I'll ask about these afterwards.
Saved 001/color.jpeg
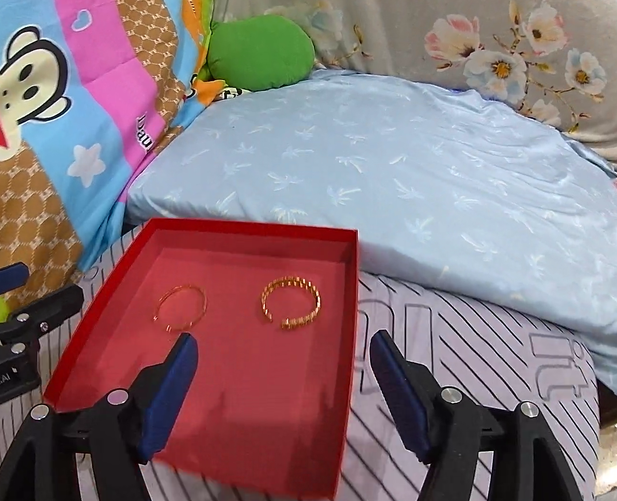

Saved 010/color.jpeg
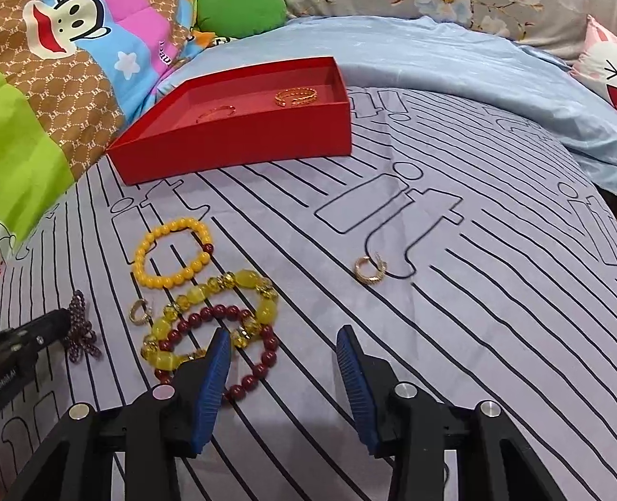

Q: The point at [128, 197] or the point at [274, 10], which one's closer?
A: The point at [128, 197]
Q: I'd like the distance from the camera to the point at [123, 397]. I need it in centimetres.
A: 12.4 centimeters
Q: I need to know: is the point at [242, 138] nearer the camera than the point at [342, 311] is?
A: No
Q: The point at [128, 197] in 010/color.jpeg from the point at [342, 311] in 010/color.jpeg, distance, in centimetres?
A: 24.1 centimeters
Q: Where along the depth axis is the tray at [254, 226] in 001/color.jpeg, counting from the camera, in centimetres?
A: 30.5 centimeters
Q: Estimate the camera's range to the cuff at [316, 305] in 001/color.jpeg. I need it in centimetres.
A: 27.6 centimeters
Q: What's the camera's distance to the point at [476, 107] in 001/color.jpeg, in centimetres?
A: 70.5 centimeters
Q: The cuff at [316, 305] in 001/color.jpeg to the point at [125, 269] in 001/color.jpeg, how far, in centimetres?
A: 20.6 centimeters
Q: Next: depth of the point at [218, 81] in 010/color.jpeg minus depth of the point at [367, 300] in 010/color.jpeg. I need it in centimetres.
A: 24.5 centimeters
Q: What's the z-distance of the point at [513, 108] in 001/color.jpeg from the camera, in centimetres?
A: 73.4 centimeters
